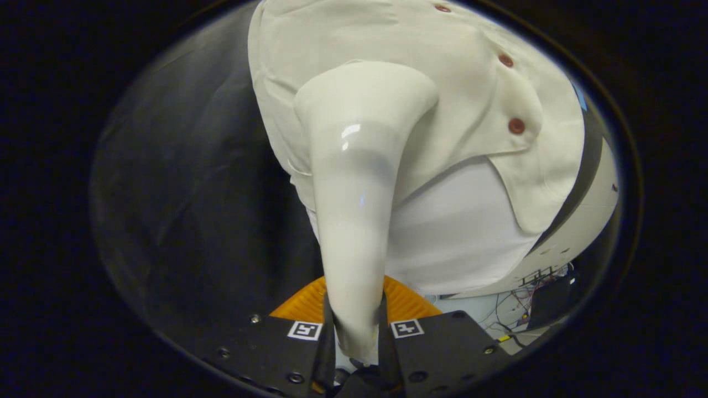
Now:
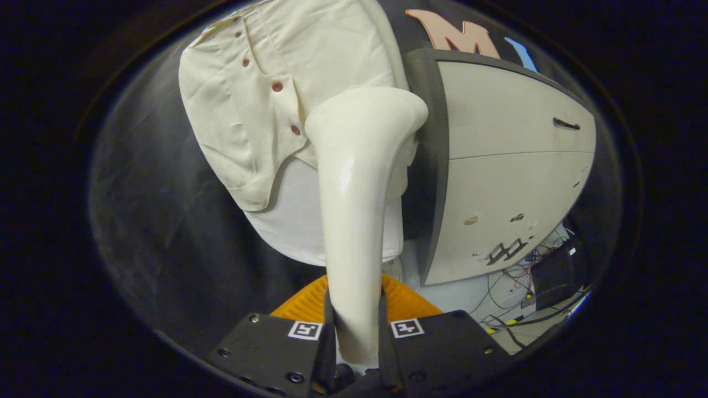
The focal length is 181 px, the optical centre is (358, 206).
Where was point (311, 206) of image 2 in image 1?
[453, 225]
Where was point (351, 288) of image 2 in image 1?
moved
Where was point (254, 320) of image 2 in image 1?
on the gripper
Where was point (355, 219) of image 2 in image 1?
moved
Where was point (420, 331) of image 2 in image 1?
on the gripper
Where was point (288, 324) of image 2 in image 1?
on the gripper
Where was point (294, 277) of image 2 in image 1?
hidden
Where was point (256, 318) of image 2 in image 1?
on the gripper
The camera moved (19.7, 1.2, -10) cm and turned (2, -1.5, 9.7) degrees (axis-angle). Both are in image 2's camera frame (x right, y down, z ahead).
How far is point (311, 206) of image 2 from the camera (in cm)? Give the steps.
Match in image 1: (453, 225)
Lens distortion: too large to triangulate
Depth ≈ 28.8 cm
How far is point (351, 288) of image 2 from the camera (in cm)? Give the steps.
Match in image 1: it moved, so can't triangulate
Depth ≈ 9.6 cm
